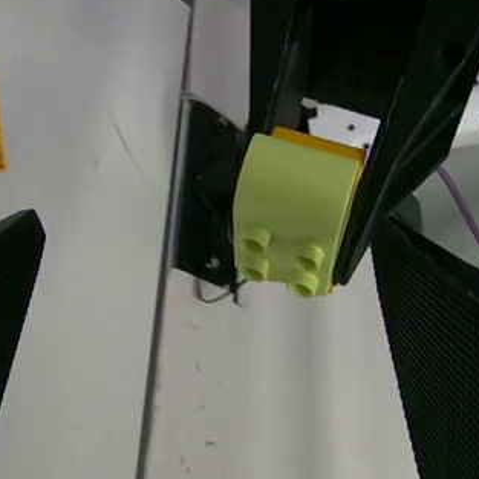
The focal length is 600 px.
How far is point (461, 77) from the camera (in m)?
0.200
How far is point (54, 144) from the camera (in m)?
0.514
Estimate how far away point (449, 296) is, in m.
0.098
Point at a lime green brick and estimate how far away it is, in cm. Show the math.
Position in the image: (296, 187)
Edges: (234, 203), (344, 230)
Span in the image = √((344 - 234)² + (230 - 203)²) = 113 px
Physical span ≈ 3.2 cm
Distance from the camera = focal length × physical span / span in the image = 600 × 3.2 / 113 = 17.0 cm
